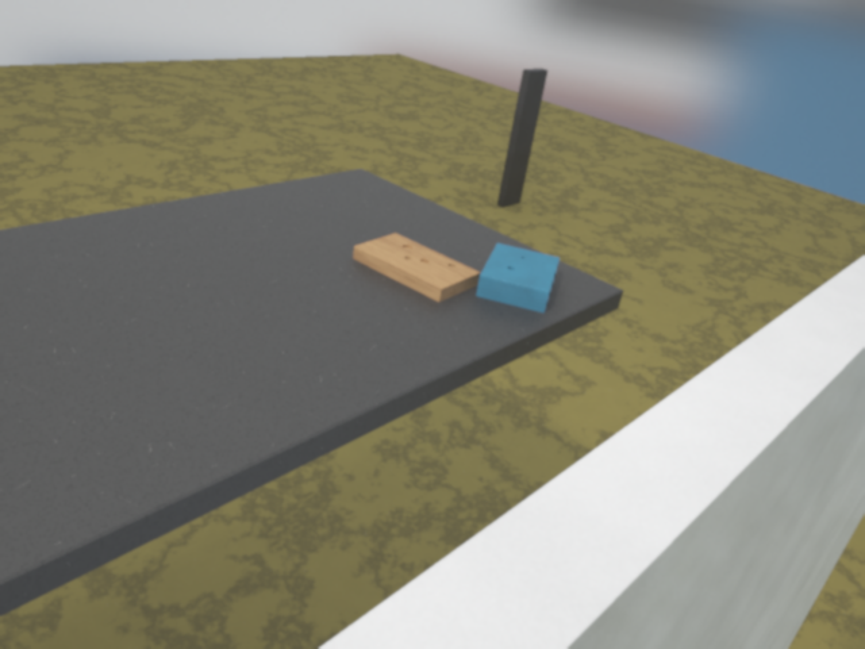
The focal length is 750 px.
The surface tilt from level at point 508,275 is 1 degree.
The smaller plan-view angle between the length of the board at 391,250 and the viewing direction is 55 degrees.
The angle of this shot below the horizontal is 29 degrees.
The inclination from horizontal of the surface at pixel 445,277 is 1 degree.
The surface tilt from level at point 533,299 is 90 degrees.
